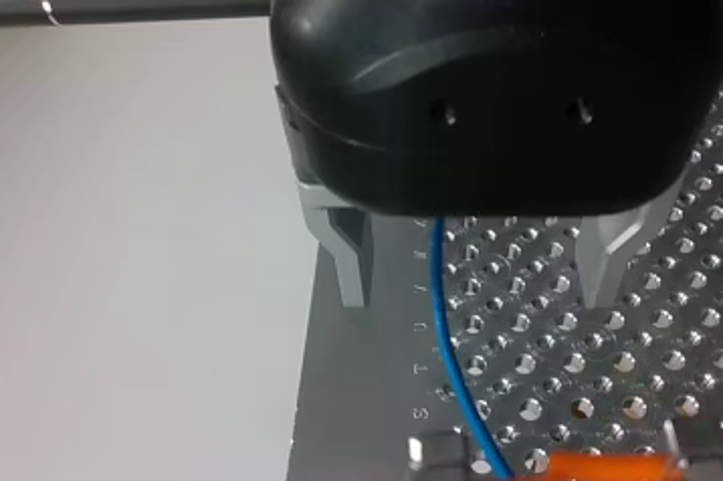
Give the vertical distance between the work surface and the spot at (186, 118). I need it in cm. Approx. 0.0 centimeters.
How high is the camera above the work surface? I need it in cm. Approx. 23.8 centimeters.
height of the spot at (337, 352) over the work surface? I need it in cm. Approx. 1.7 centimeters.
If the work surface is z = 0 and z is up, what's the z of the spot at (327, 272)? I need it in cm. Approx. 1.7 centimeters.
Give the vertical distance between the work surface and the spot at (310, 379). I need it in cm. Approx. 1.8 centimeters.
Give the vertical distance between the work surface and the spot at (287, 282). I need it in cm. Approx. 0.0 centimeters.
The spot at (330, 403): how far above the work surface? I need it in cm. Approx. 1.7 centimeters.
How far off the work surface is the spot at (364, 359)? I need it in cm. Approx. 1.6 centimeters.
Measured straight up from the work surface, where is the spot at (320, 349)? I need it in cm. Approx. 1.7 centimeters.
